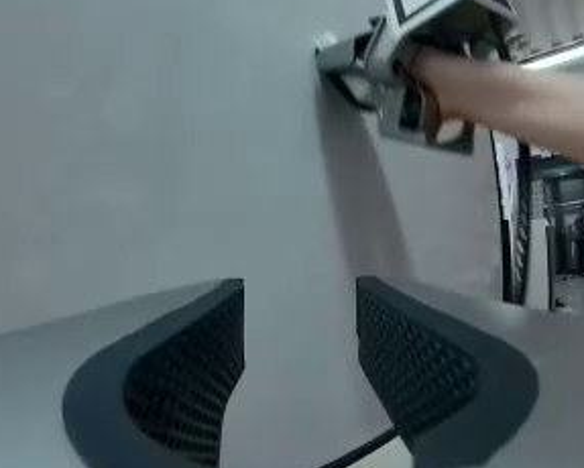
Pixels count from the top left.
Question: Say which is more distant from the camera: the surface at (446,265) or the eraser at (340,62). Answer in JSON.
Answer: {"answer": "surface at (446,265)"}

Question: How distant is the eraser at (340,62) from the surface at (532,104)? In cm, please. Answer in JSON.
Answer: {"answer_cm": 18.1}

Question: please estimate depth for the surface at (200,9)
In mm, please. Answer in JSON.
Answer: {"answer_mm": 225}

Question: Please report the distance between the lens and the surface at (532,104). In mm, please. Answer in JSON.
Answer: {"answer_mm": 178}

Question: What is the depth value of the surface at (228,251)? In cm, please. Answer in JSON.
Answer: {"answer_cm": 26.5}

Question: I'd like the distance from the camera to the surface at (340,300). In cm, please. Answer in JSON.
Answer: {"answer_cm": 34.8}

